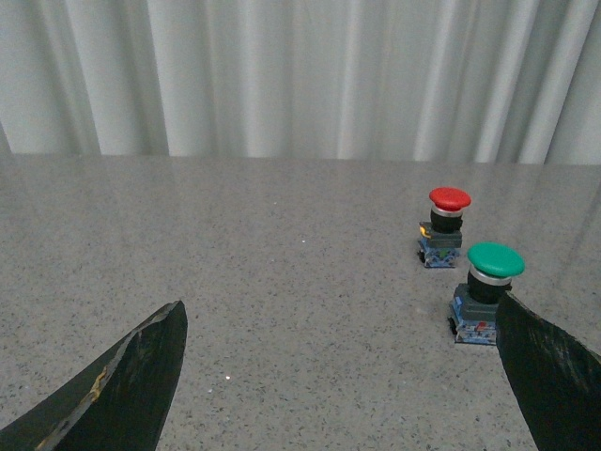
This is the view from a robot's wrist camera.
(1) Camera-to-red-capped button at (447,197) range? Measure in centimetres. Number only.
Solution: 35
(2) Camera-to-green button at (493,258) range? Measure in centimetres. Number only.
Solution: 26
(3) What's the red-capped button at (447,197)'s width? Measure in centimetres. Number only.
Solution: 4
